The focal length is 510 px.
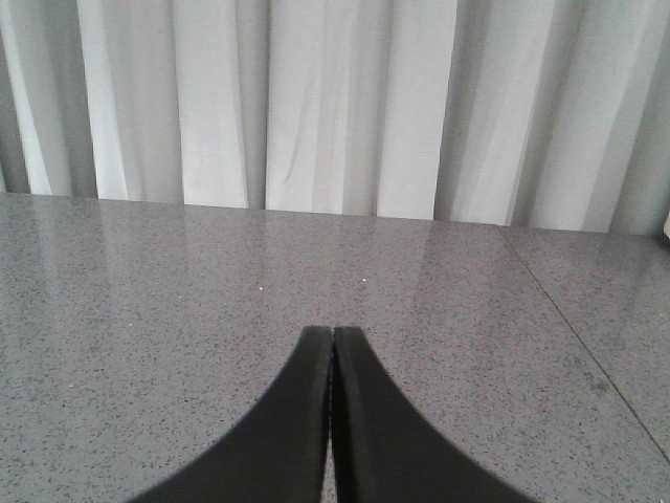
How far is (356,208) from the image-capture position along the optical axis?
2.777 feet

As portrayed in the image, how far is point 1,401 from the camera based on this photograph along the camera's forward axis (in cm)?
43.5

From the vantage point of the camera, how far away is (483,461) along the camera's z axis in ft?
1.355

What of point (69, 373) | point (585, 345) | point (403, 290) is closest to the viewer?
point (69, 373)

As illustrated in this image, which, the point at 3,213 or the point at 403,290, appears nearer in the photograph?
the point at 403,290

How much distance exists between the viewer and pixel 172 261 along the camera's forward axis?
66.7 cm

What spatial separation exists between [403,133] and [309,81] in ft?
0.516

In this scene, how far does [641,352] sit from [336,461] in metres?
0.571

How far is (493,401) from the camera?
474 mm

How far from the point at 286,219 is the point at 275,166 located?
0.279 ft

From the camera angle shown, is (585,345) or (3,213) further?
(3,213)

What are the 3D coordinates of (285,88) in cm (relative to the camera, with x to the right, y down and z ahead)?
(-7.8, -22.0, 74.4)

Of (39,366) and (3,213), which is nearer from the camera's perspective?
(39,366)

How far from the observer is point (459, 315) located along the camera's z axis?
598mm

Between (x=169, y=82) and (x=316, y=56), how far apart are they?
23.3cm

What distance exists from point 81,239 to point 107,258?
74mm

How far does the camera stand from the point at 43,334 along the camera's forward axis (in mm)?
518

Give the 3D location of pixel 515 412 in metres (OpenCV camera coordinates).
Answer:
(0.159, 0.154, 0.464)

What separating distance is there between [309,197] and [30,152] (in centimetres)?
44.2

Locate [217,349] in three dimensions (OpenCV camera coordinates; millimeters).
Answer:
(-122, 109, 517)

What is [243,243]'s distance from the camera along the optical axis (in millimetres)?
726

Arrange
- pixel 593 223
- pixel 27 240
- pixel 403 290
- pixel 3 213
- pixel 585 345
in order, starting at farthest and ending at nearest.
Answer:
1. pixel 593 223
2. pixel 3 213
3. pixel 27 240
4. pixel 403 290
5. pixel 585 345

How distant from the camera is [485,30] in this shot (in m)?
0.712
